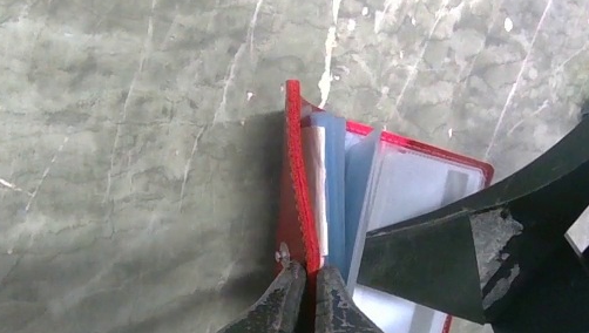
[request] Roughly how far is pixel [533, 320] from pixel [244, 92] in the actual scene? Give it in centimetres. Reply in plain English.
[reply] 14 centimetres or so.
[request] Which is the closer of the two, pixel [533, 320] or pixel [570, 113]? Reply in plain English.
[reply] Pixel [533, 320] is closer to the camera.
[request] What distance is pixel [542, 259] from the camera at? Give it in centimetres. Reply in plain English.
[reply] Close to 19 centimetres.
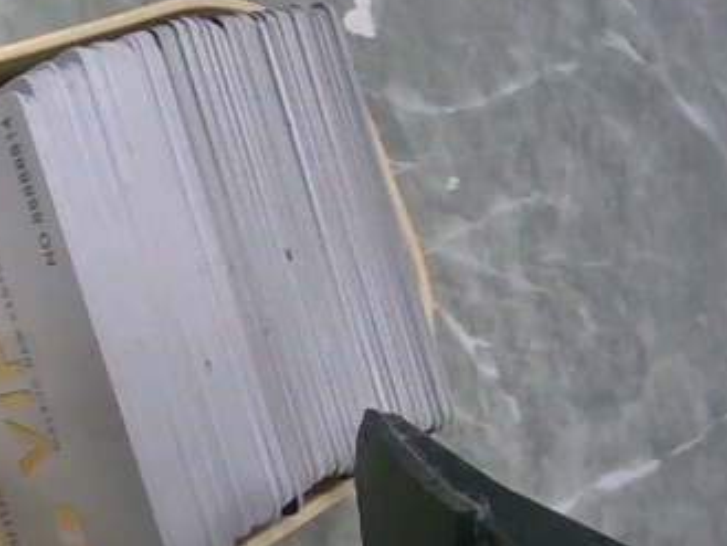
[request] Roughly how far is pixel [664, 228] from pixel [613, 40] in the actual scene? Give it in centimetres. Reply in plain English.
[reply] 7 centimetres or so.
[request] Which is the closer of the two, pixel [255, 288] or pixel [553, 93]? Reply in plain English.
[reply] Pixel [255, 288] is closer to the camera.
[request] What distance is pixel [664, 228] from the camera at? Give it in centimetres. Reply in plain English.
[reply] Close to 35 centimetres.
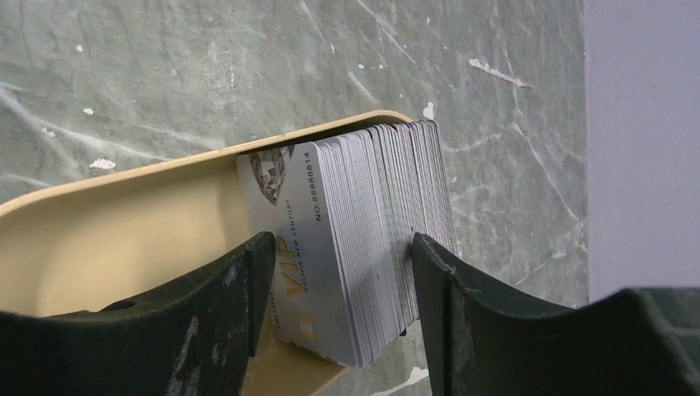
[request] Roughly how far is pixel [94, 292] from pixel [71, 132] in the actual scene? Give it in centimetres. Reply in plain English.
[reply] 6 centimetres or so.
[request] Which is the closer of the two, pixel [163, 169] or pixel [94, 292]? Reply in plain English.
[reply] Pixel [163, 169] is closer to the camera.
[request] What distance is pixel [71, 132] from the camera at? Give it in centimetres. Reply in plain English.
[reply] Close to 13 centimetres.
